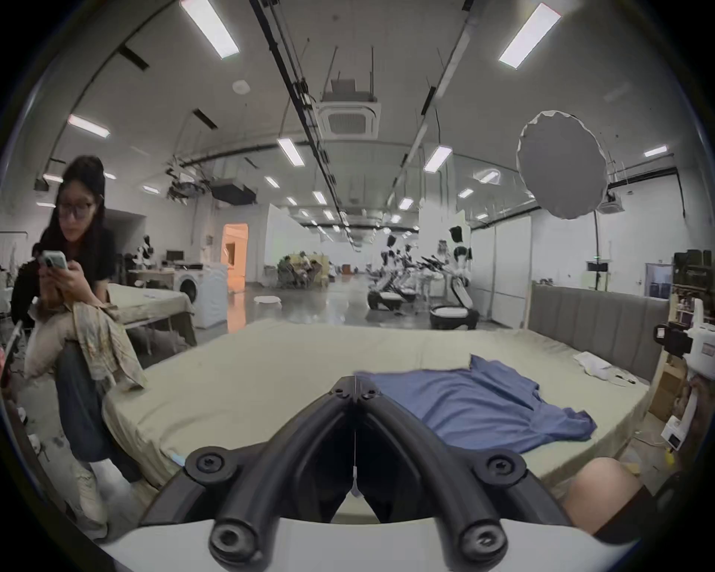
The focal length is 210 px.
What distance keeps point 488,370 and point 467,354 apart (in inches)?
9.36

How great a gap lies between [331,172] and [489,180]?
6.631 metres

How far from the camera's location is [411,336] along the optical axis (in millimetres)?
1185

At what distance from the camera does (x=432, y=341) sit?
110.2cm

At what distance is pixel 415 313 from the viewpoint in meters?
4.171

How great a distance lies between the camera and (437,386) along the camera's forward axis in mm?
611

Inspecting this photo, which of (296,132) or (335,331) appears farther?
(296,132)

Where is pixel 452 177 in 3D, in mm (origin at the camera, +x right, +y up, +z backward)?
(3210, 3737, -6099)

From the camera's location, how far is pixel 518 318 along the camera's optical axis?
8.611ft

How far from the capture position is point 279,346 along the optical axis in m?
0.918

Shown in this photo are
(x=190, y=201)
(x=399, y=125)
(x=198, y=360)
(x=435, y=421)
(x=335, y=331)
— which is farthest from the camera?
(x=190, y=201)

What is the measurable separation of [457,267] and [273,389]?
2.797 m

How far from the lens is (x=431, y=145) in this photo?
5.795m

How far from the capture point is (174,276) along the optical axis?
2107 mm

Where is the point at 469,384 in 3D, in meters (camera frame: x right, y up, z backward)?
(0.384, -0.333, -0.610)

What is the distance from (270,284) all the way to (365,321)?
16.633ft

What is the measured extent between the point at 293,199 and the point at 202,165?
13.746ft

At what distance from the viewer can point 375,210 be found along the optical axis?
28.695 feet

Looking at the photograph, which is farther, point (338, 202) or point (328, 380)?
point (338, 202)

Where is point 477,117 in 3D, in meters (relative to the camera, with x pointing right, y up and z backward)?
(3.332, 4.713, -3.956)

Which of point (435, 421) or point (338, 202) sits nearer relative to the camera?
point (435, 421)

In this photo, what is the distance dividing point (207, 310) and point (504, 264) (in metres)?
4.589

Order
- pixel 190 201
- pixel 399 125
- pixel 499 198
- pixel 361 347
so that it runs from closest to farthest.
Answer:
pixel 361 347
pixel 399 125
pixel 190 201
pixel 499 198
